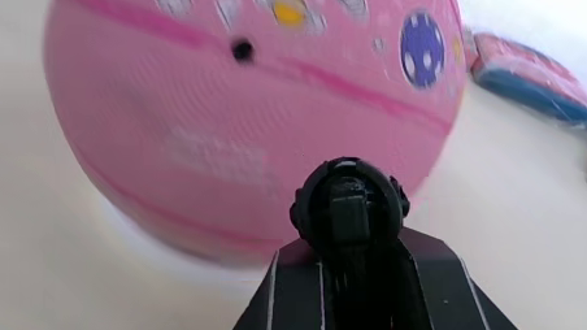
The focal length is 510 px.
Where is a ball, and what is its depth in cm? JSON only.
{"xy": [230, 50], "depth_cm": 15.4}
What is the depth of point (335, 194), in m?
0.09
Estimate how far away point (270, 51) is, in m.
0.16
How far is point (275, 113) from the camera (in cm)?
16.2
